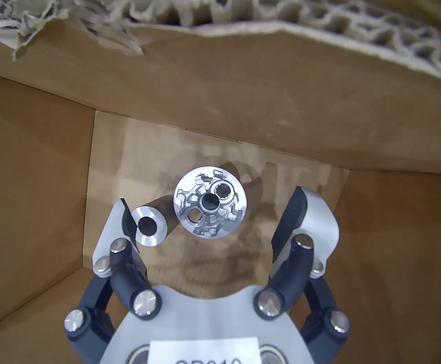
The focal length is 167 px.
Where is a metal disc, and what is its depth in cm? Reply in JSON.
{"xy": [193, 206], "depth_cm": 12.6}
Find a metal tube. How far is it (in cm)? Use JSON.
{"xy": [150, 226], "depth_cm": 14.9}
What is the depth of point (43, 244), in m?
0.169
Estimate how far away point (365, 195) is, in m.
0.131
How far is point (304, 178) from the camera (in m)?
0.167
